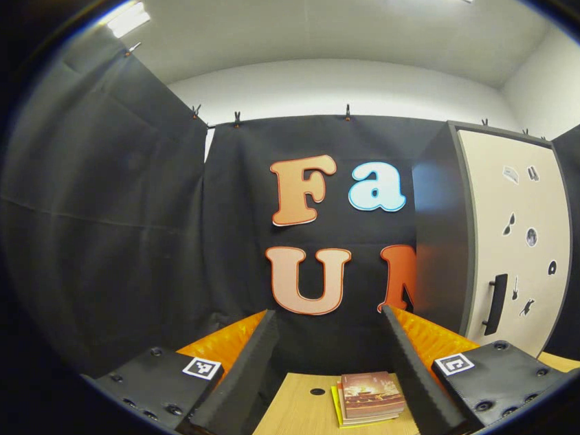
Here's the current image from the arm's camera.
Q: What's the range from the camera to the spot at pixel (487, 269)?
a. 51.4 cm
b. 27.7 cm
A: b
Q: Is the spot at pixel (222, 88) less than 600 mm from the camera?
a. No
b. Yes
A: a
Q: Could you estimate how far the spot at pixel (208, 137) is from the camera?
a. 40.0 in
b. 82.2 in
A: a
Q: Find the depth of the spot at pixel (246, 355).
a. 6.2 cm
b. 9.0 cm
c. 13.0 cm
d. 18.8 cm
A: b
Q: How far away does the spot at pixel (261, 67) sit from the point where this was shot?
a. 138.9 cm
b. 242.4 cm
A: a
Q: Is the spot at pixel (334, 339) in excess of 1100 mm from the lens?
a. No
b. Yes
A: a
